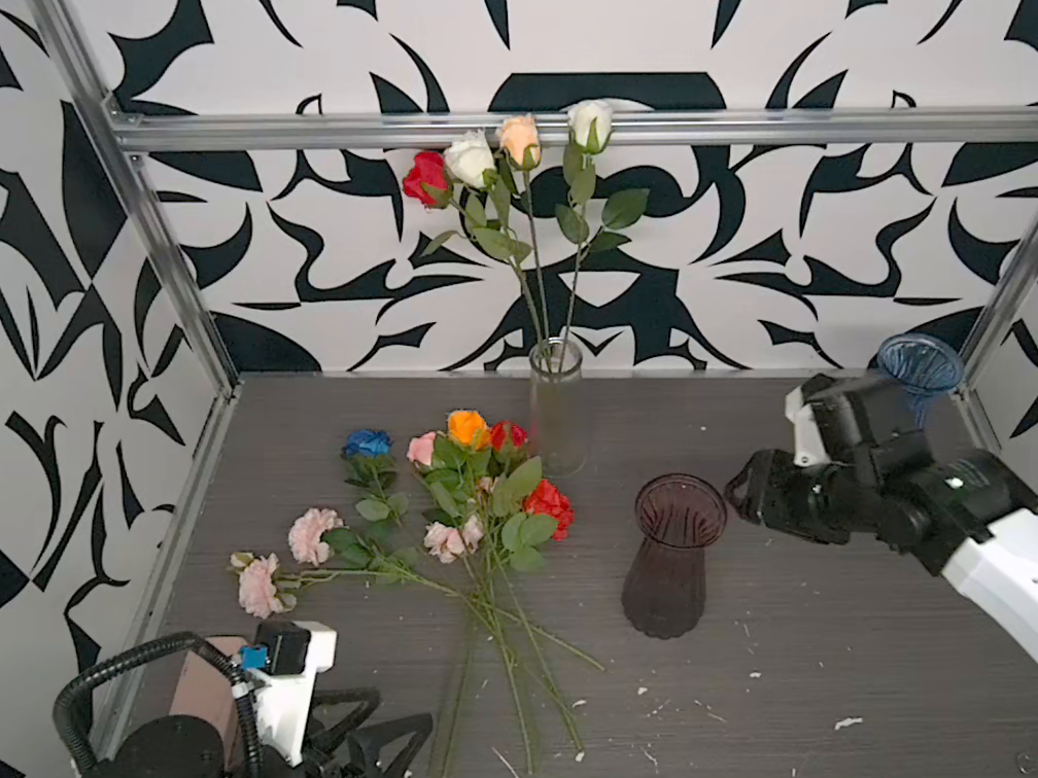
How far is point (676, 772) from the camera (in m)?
0.858
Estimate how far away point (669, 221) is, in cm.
109.0
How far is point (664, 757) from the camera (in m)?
0.866
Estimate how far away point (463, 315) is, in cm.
119.7
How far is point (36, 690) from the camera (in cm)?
39.3
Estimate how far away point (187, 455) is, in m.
1.208
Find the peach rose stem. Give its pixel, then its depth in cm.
(520, 138), 88.4 cm
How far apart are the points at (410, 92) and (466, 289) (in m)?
0.292
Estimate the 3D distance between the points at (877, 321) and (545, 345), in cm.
55.6
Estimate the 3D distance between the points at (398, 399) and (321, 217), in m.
0.298
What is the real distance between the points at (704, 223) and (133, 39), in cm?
73.0
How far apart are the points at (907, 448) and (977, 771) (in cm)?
49.2
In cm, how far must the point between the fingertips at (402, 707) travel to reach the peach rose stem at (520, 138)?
62.3
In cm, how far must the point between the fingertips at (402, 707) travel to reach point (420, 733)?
4.0
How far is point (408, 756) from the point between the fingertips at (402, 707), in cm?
5.2
